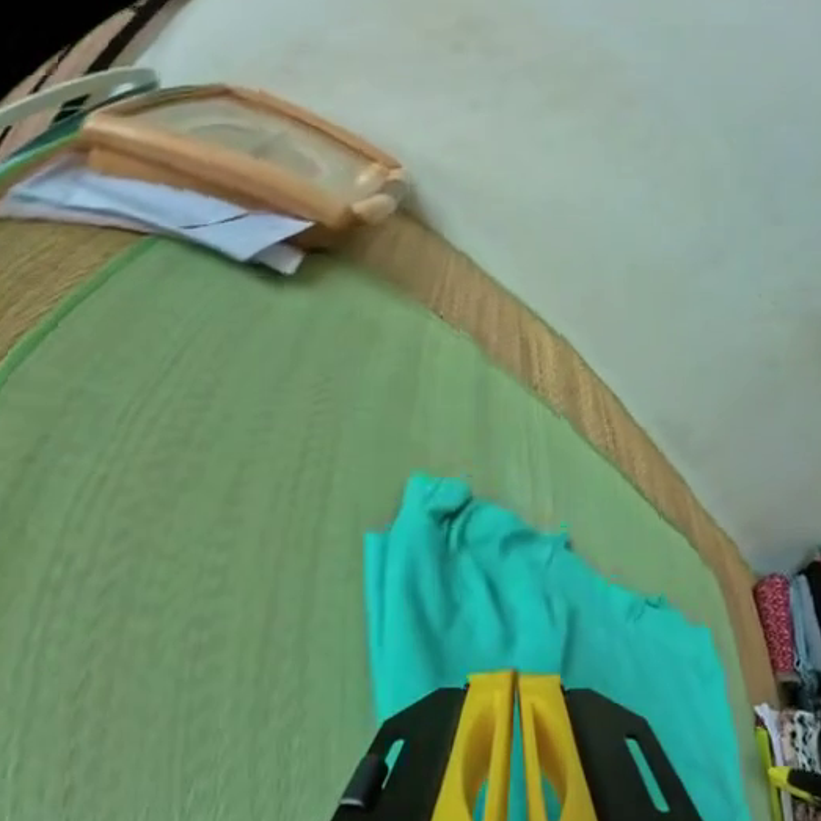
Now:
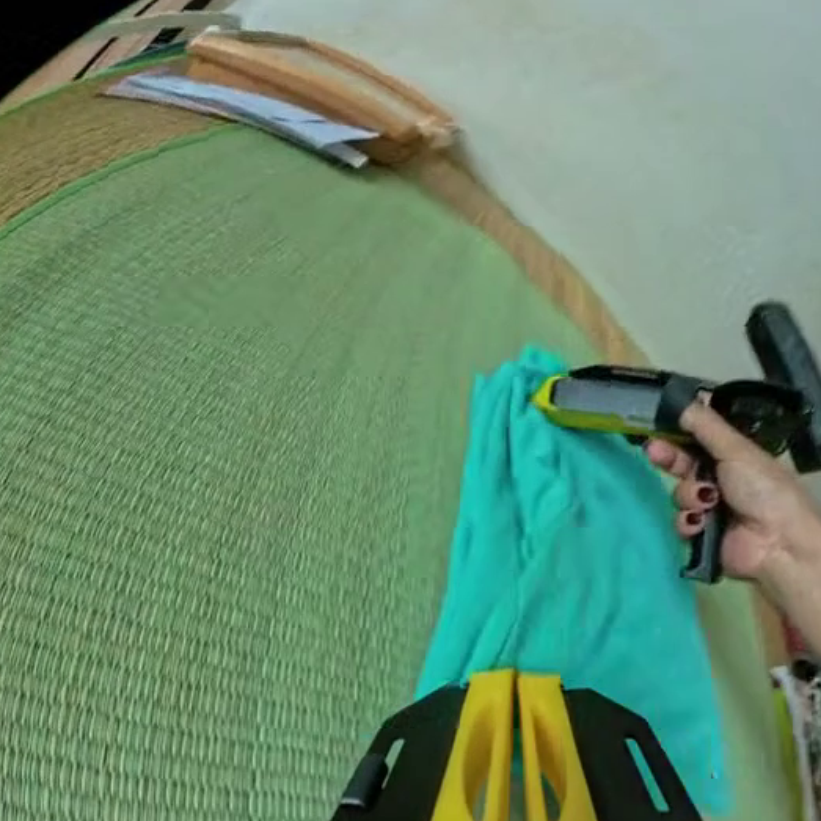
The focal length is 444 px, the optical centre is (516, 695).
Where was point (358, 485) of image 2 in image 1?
[338, 743]
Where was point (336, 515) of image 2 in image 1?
[325, 783]
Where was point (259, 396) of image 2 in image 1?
[234, 677]
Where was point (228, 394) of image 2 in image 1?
[206, 688]
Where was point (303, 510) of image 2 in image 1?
[298, 791]
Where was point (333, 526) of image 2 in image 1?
[324, 796]
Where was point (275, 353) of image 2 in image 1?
[237, 614]
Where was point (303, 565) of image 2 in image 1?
out of view
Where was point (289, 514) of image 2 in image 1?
[287, 798]
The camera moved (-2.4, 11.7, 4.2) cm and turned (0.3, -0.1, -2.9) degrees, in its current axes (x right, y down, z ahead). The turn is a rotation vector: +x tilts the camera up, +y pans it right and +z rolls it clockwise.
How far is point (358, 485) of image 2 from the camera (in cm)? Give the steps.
In image 1: (338, 743)
Lens distortion: too large to triangulate
Depth ~ 18.2 cm
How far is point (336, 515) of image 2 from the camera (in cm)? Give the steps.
In image 1: (325, 783)
Lens distortion: too large to triangulate
Depth ~ 17.1 cm
